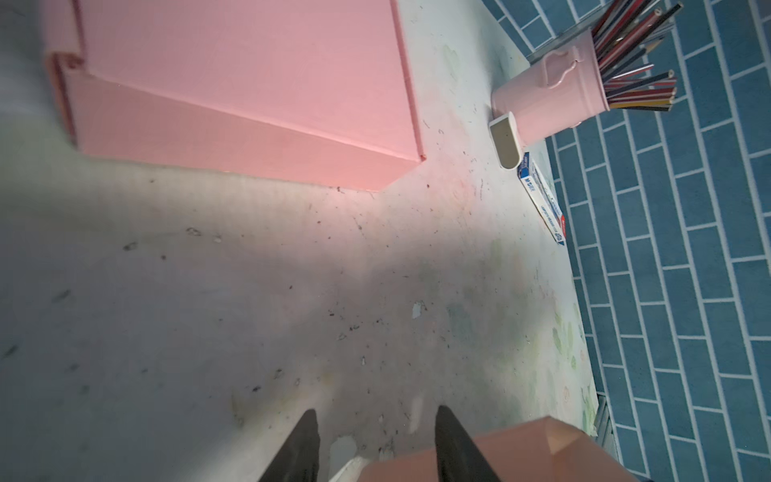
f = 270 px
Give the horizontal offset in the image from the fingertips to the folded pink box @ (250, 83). That's 1.7 inches left.
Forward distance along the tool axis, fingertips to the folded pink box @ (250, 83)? Approx. 2.1 inches.
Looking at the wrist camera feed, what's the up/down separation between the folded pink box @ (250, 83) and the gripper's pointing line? Looks like 3.9 inches up.
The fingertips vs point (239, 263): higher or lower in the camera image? The fingertips are lower in the camera image.
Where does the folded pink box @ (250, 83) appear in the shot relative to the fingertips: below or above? The folded pink box @ (250, 83) appears above the fingertips in the shot.
